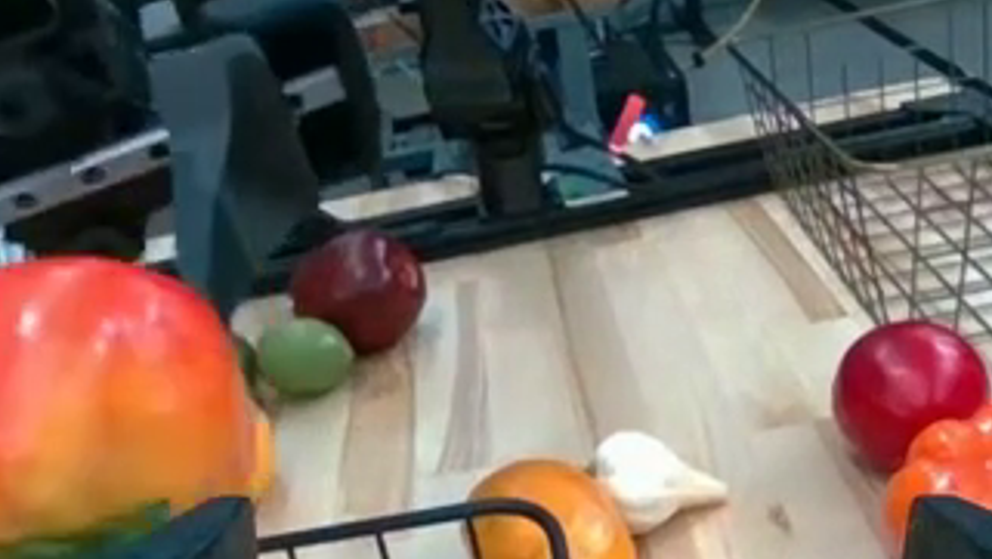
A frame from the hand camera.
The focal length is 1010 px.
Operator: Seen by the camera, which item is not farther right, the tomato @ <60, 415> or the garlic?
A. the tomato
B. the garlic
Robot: A
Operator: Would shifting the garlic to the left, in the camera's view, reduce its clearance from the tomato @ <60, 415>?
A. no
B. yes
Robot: B
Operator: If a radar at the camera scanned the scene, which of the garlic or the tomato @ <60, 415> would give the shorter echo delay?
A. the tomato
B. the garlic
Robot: A
